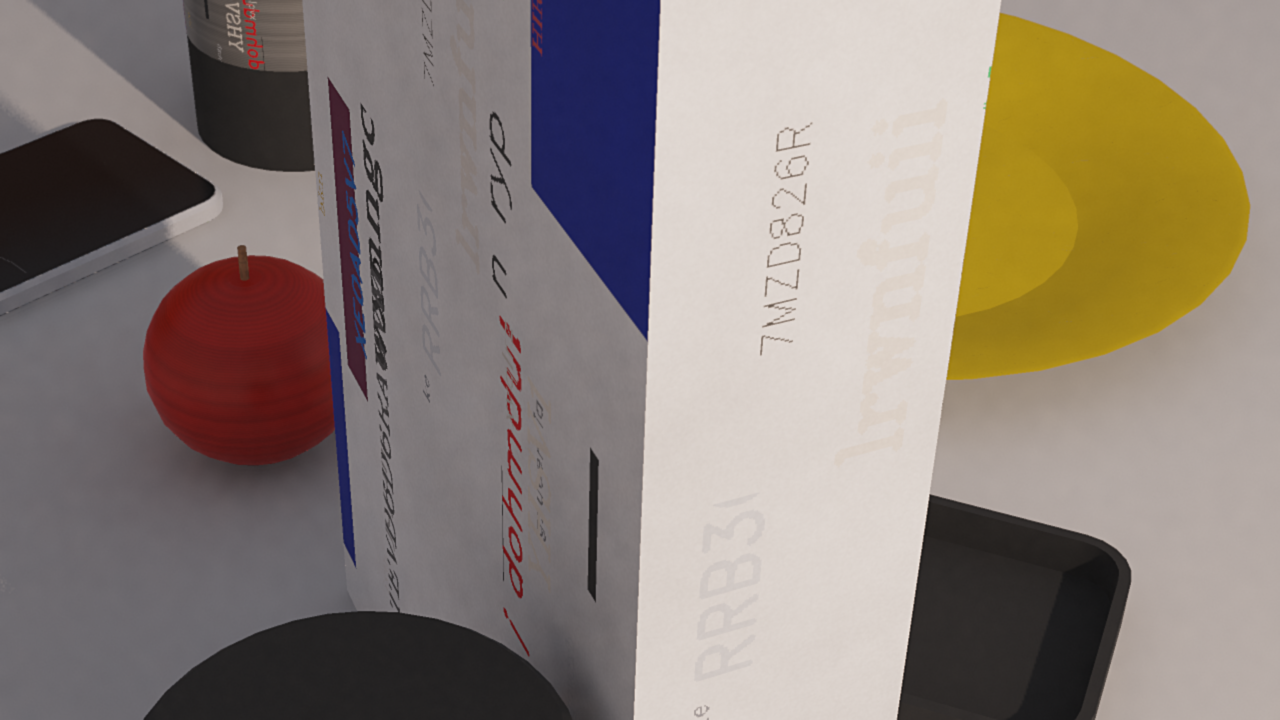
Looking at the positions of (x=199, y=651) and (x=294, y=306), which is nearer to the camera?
(x=199, y=651)

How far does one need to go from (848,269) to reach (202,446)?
310 mm

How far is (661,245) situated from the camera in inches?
11.30

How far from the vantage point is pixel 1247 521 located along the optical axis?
58.6 centimetres

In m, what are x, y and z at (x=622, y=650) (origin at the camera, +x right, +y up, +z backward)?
(-0.003, -0.048, -0.339)

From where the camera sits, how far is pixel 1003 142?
29.45 inches

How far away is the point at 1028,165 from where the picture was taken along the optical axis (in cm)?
73.5

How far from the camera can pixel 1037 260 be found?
2.248 feet

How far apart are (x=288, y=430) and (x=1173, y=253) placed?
0.296 meters

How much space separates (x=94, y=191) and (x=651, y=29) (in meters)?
0.466

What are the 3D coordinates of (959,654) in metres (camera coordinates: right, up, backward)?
(0.083, -0.077, -0.534)

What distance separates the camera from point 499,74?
1.090 ft

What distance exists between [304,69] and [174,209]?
0.215 ft

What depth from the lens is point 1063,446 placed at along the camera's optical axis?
0.611 m

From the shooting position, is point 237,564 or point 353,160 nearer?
point 353,160

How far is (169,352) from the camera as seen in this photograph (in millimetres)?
563

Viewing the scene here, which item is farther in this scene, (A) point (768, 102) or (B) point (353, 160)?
(B) point (353, 160)

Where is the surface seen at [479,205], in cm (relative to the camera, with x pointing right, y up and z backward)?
(-2.8, 2.7, -35.9)

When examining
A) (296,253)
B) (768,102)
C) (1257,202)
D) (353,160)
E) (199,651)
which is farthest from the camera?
(1257,202)

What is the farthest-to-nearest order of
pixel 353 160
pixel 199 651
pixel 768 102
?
pixel 199 651 > pixel 353 160 > pixel 768 102

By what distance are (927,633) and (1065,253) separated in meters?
0.196

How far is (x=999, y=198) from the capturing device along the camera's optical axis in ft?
2.350

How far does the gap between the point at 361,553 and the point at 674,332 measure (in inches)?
9.58
